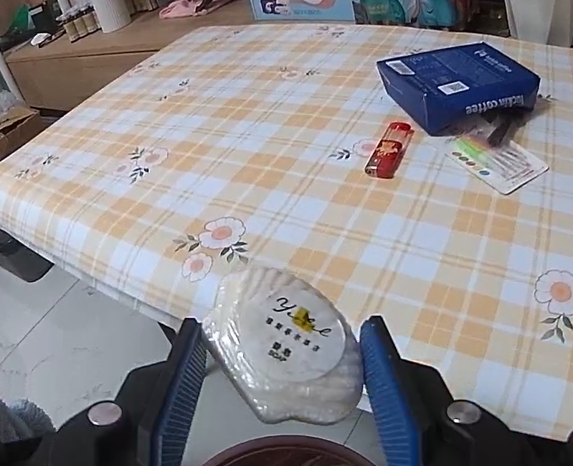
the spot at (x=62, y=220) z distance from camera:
435 mm
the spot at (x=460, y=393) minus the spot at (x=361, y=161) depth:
-173 mm
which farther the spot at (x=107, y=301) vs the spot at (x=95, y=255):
the spot at (x=107, y=301)
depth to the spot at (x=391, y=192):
368 mm
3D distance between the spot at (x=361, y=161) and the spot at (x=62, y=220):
319 mm
